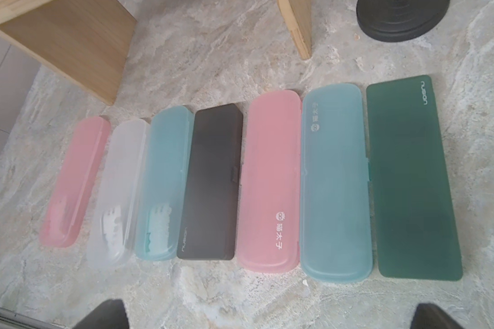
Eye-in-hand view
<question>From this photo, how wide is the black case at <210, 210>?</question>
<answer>The estimated width of the black case at <210, 210> is 7.4 cm.</answer>
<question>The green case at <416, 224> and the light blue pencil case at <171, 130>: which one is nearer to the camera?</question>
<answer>Of the green case at <416, 224> and the light blue pencil case at <171, 130>, the shallower in depth is the green case.</answer>
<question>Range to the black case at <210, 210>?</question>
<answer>The estimated depth of the black case at <210, 210> from the camera is 38.4 cm.</answer>
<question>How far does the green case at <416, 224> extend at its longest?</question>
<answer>The estimate for the length of the green case at <416, 224> is 19.2 cm.</answer>
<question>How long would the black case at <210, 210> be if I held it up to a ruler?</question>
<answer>The object referred to as the black case at <210, 210> is roughly 19.3 cm long.</answer>
